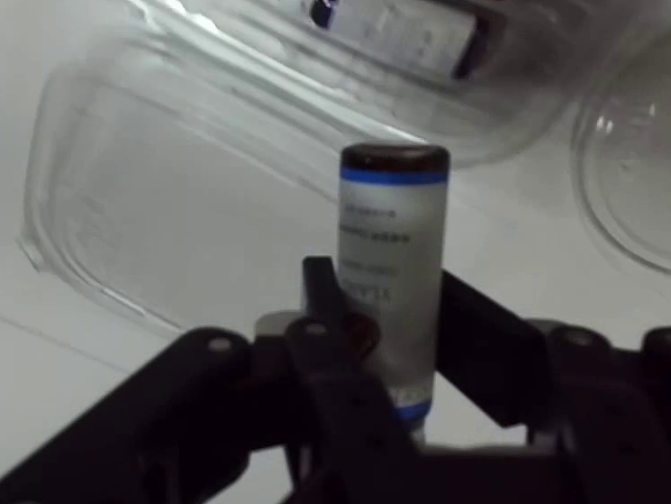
point-to-point distance the small bottle at pixel x=394, y=242–the spot at x=327, y=341 - 31 millimetres.
proximity winner the spot at x=92, y=295 vs the small bottle at pixel x=394, y=242 - The small bottle at pixel x=394, y=242.
less depth (the spot at x=327, y=341 vs the spot at x=639, y=121) - The spot at x=327, y=341.
distance camera to the spot at x=248, y=374 - 121 millimetres.
depth difference (the spot at x=661, y=215 farther than the spot at x=305, y=448) - 181 millimetres.
the spot at x=540, y=85 depth (from camera) - 270 millimetres.
direct distance the spot at x=305, y=448–the spot at x=248, y=374 - 20 millimetres.
